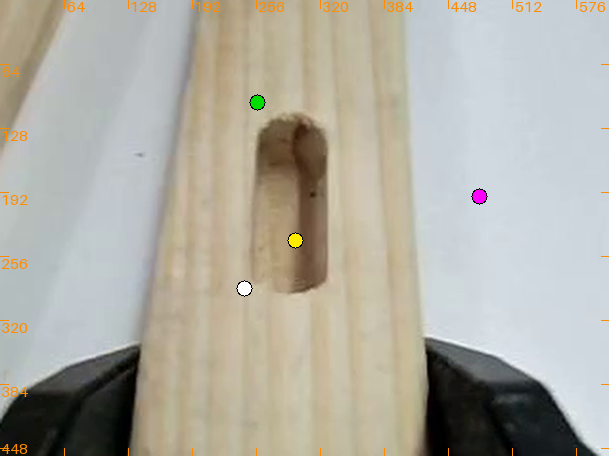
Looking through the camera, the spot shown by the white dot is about 8 cm away.
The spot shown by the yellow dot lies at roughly 10 cm from the camera.
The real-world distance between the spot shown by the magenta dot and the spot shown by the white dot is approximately 6 cm.
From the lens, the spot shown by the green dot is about 10 cm away.
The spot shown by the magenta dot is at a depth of 12 cm.
